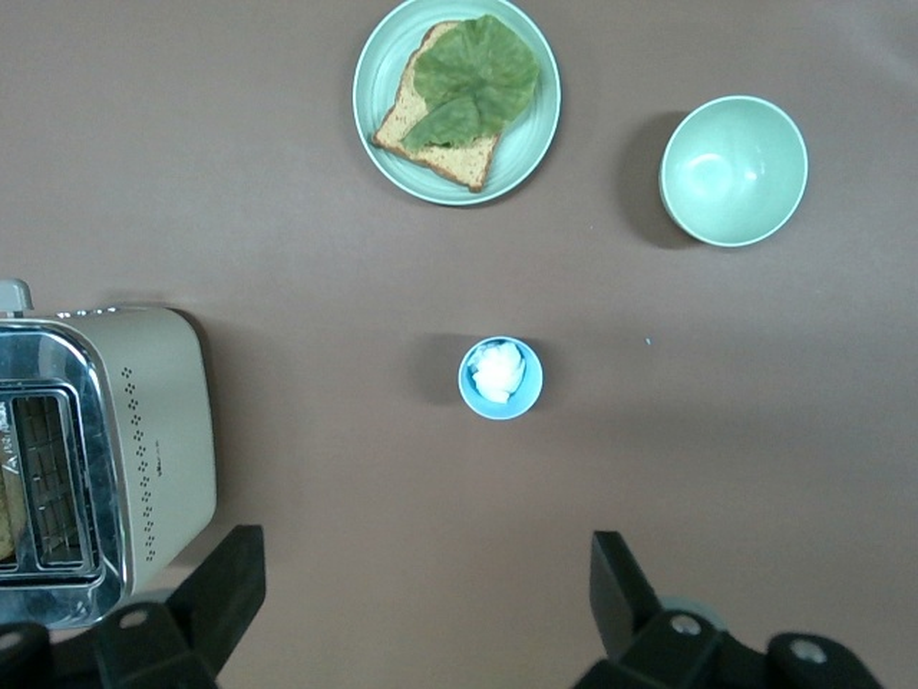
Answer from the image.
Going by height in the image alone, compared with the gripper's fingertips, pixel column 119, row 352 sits higher.
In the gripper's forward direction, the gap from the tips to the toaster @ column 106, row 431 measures 10 in.
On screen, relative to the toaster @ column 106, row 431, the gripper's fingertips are lower.
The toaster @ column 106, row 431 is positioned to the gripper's left.
